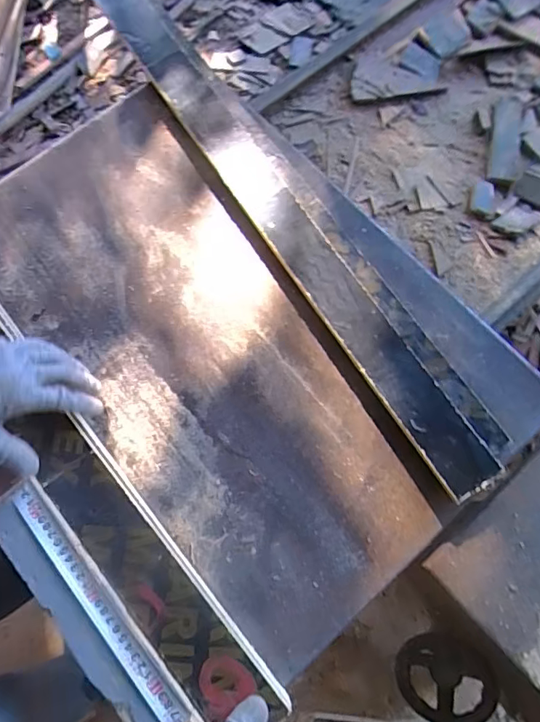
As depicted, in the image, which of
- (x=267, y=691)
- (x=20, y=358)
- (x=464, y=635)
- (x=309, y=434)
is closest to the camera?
(x=267, y=691)

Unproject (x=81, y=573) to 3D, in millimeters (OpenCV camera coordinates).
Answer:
(-183, 206, 466)

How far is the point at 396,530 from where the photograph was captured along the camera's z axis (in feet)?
1.72

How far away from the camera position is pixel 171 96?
0.70m

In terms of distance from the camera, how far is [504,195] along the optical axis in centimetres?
71.1

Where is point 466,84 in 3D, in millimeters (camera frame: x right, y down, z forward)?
(317, -445, 782)

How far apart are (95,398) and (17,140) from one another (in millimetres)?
1318

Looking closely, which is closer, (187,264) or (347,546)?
(347,546)

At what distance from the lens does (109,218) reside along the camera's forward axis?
653 millimetres

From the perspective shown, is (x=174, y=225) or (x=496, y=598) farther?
(x=174, y=225)

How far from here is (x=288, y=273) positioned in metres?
0.60

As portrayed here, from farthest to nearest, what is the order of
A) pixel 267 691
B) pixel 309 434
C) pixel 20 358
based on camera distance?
pixel 309 434, pixel 20 358, pixel 267 691

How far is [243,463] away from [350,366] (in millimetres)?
168

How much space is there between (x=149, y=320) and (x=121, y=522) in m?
0.24

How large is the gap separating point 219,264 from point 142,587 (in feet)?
1.26

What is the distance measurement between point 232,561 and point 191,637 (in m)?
0.09

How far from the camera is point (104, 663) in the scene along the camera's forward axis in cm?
44.3

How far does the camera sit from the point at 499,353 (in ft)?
1.89

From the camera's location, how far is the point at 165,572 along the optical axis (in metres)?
0.48

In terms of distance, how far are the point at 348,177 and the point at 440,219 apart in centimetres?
15.2

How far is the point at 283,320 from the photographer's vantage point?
0.60 m

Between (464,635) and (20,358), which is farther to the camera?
(464,635)

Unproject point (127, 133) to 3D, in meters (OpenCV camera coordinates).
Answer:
(-0.205, -0.326, 0.698)
